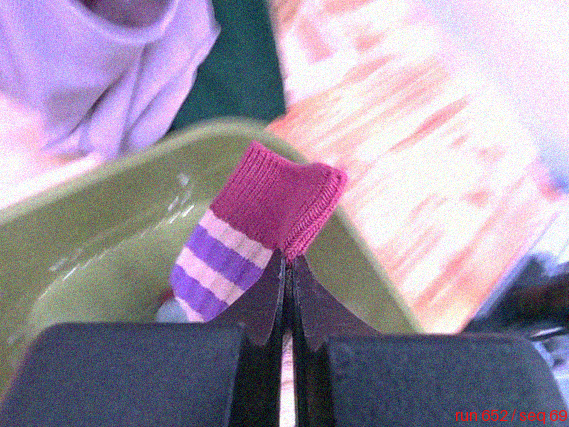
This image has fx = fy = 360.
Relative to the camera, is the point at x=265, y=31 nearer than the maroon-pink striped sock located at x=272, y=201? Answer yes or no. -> no
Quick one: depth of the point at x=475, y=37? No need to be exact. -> 65 cm
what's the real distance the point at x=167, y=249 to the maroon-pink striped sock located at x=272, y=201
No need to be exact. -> 25 cm
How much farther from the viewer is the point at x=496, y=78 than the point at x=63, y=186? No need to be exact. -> 44 cm
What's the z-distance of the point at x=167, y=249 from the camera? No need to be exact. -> 37 cm
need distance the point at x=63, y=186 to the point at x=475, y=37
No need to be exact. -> 73 cm
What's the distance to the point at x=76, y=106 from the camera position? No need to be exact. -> 27 cm
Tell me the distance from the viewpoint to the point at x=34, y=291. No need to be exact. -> 31 cm
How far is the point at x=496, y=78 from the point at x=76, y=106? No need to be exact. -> 71 cm
